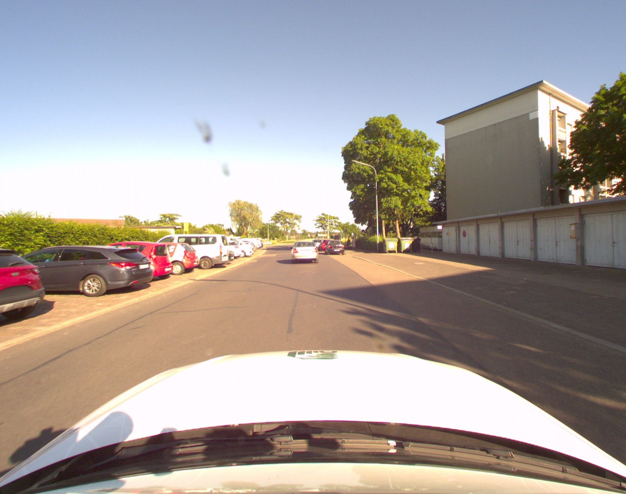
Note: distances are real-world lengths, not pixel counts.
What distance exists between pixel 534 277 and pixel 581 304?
444 centimetres

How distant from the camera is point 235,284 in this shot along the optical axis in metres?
10.8

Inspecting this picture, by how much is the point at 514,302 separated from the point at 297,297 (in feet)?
16.8

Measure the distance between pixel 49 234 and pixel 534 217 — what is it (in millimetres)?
24342

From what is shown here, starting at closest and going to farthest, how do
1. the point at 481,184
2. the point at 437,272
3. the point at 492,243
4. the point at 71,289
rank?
the point at 71,289, the point at 437,272, the point at 492,243, the point at 481,184

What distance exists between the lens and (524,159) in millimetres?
31841

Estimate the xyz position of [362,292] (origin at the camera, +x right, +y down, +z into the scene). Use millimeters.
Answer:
(1364, 1241, 8653)

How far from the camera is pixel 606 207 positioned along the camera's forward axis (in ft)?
41.6

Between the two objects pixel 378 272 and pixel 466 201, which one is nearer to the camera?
pixel 378 272

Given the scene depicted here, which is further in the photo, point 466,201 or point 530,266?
point 466,201

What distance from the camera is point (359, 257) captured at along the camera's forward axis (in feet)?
82.2

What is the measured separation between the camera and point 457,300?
7.37 m

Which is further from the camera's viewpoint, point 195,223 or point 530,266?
point 195,223

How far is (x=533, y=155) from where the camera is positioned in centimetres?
3119

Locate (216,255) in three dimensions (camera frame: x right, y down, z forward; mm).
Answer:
(-5490, 467, 17273)

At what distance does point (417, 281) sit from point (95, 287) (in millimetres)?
10107

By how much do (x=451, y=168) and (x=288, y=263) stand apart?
29387mm

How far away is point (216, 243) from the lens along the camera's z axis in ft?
56.5

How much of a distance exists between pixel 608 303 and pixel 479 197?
3288cm

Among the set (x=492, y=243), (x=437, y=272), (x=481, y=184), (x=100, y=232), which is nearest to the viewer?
(x=437, y=272)

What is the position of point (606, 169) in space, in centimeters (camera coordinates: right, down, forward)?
(2619, -685, 2740)

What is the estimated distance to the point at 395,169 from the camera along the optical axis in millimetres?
31862

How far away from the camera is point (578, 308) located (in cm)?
643
